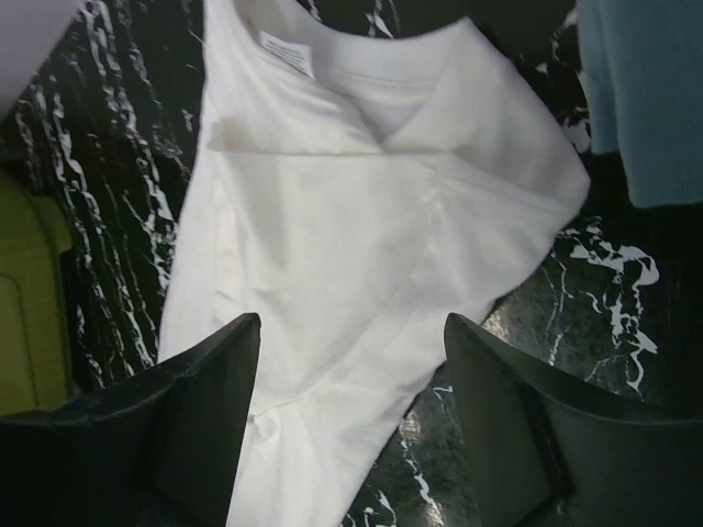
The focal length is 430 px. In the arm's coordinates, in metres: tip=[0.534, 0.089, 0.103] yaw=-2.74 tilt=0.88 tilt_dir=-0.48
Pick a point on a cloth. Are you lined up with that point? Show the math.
Cloth: at (325, 227)
Spot straight below the gripper: (434, 285)
Offset right in the picture ≈ -0.072 m
Offset up in the picture ≈ 0.021 m
Picture right, in the arm's axes = (cos(yaw), sin(yaw)) = (cos(-2.74), sin(-2.74)) = (-0.920, -0.391)
Picture up, in the arm's axes = (-sin(yaw), cos(yaw)) = (0.391, -0.920)
Move = offset right × picture right + offset up × picture up = -0.072 × (-0.920, -0.391) + 0.021 × (0.391, -0.920) = (0.074, 0.009) m
Goal = tip + move = (0.534, 0.089) + (0.074, 0.009) = (0.608, 0.098) m
Length of the move = √(0.074² + 0.009²) = 0.075 m
Lined up (within 0.02 m)? 0.075 ≥ 0.02, so no
